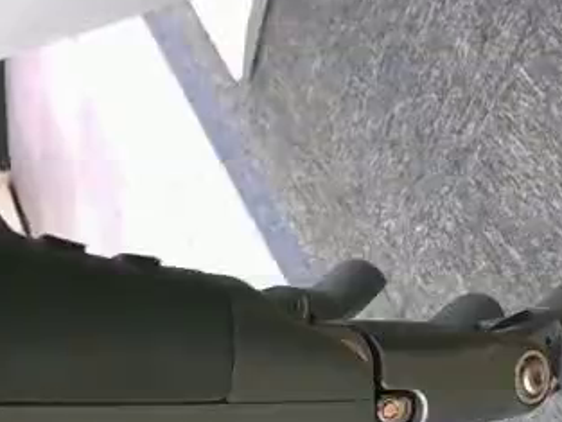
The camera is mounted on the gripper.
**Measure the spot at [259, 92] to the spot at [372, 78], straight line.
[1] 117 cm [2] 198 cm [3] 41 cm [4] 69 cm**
3

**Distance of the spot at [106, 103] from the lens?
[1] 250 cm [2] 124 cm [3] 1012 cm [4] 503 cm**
1

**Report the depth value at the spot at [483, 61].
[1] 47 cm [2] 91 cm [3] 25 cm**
2

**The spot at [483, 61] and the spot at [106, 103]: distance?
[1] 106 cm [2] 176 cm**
2

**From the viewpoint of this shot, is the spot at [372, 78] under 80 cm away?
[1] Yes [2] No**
2

